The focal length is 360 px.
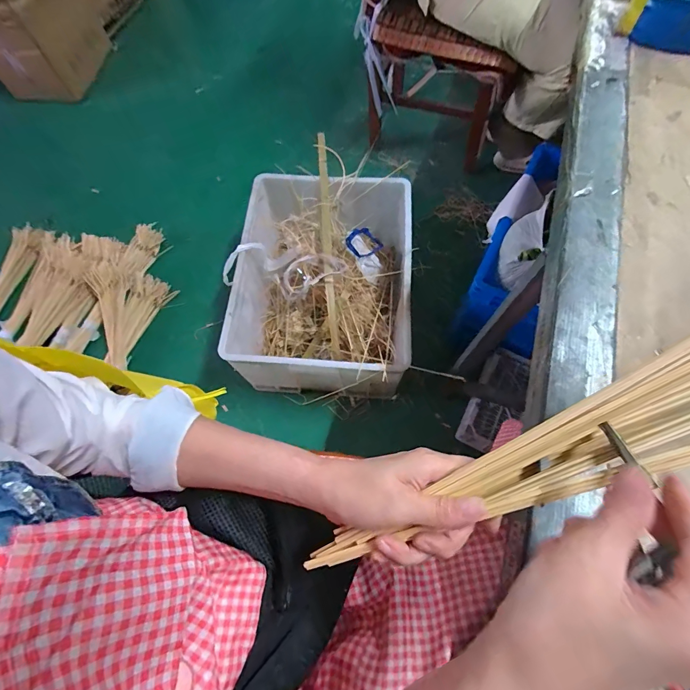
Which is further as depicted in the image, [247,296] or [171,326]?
[171,326]

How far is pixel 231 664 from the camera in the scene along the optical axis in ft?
0.933

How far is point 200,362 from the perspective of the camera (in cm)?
108.1

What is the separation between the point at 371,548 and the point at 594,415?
0.168m

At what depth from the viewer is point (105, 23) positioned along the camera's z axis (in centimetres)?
139.9

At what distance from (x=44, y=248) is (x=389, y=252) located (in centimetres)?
109.3

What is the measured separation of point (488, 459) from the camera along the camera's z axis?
233 millimetres

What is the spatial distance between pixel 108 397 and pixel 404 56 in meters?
1.243

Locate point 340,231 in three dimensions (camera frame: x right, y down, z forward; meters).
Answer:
(-0.012, -0.300, 0.958)

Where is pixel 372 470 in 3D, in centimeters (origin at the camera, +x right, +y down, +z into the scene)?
(1.9, 8.8, 25.5)

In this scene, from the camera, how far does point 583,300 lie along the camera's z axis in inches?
14.21

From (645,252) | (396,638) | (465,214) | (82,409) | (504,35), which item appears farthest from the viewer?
(465,214)

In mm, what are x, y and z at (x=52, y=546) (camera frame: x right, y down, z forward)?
(-129, 89, 159)

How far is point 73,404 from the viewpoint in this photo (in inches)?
10.26

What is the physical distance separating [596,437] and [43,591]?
0.299 m

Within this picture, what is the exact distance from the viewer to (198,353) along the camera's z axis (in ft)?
3.583

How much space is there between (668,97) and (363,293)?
652 millimetres

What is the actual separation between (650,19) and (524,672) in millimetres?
784

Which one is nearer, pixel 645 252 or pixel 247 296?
pixel 645 252

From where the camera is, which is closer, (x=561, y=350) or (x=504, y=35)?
(x=561, y=350)

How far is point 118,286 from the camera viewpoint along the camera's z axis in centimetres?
108.3

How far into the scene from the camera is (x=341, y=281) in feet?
2.952

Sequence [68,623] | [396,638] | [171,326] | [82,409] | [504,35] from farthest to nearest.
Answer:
[171,326]
[504,35]
[396,638]
[82,409]
[68,623]
